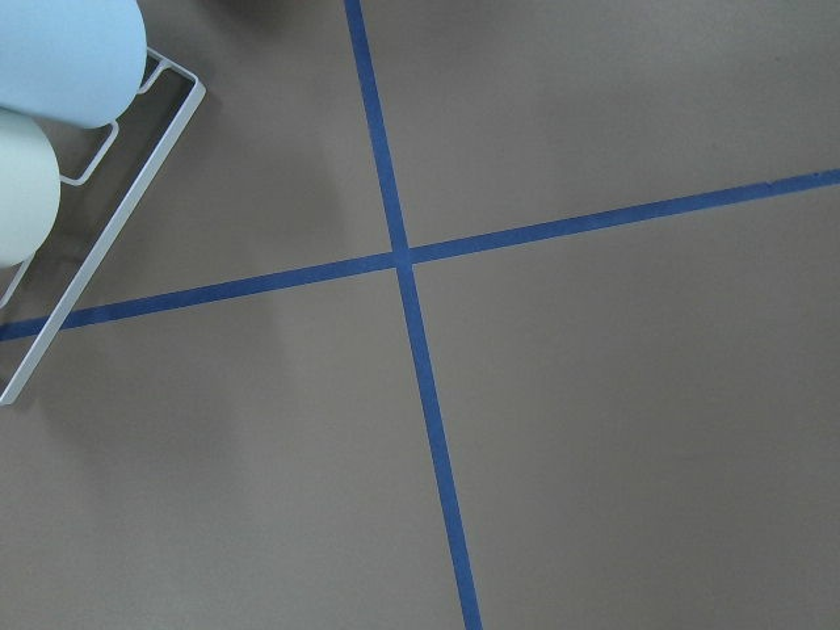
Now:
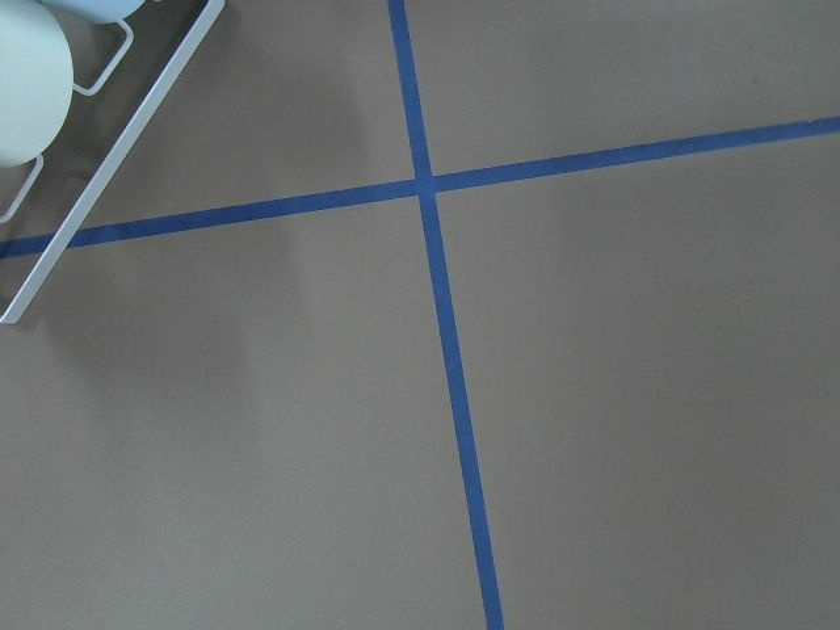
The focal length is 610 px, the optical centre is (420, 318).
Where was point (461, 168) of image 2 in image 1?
[436, 240]
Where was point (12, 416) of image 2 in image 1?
[10, 494]
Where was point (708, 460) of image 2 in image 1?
[685, 513]
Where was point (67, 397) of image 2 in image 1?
[63, 473]
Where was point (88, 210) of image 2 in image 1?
[79, 294]
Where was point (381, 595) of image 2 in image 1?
out of view
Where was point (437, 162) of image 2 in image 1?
[413, 235]
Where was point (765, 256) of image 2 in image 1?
[732, 314]
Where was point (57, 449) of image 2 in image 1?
[54, 525]
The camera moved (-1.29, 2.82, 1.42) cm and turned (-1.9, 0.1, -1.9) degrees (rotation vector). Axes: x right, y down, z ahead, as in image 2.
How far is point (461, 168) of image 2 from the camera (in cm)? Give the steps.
Match in image 1: (436, 240)
Lens distortion: small
Without the rotation = (436, 240) rotated by (1.9, -0.1, 1.9) degrees = (438, 220)
Parallax in y = 220 - 168 = 52 px
Pixels from centre = 220 - 318 = -98 px
Depth = (focal length * move down - pixels from centre * move ahead) / parallax = (610 * 2.82 - (-98) * 1.42) / 52 = (1720.2 - (-139.16)) / 52 = 1859.36 / 52 = 35.8 cm
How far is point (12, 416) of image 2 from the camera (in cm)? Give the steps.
Match in image 1: (10, 494)
Lens distortion: small
Without the rotation = (10, 494) rotated by (1.9, -0.1, 1.9) degrees = (7, 459)
Parallax in y = 459 - 416 = 43 px
Pixels from centre = 459 - 318 = 141 px
Depth = (focal length * move down - pixels from centre * move ahead) / parallax = (610 * 2.82 - 141 * 1.42) / 43 = (1720.2 - 200.22) / 43 = 1519.98 / 43 = 35.3 cm
